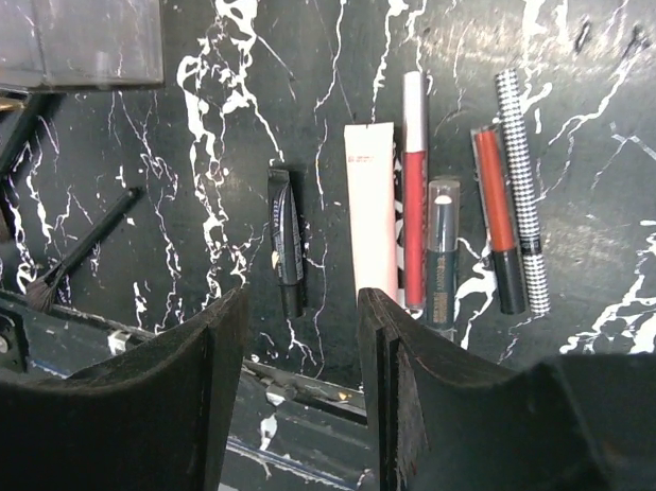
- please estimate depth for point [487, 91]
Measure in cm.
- 21.1 cm
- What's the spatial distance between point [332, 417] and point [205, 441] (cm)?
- 24.0 cm
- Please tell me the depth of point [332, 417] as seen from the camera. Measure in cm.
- 31.6 cm
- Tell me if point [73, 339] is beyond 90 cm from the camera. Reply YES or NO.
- NO
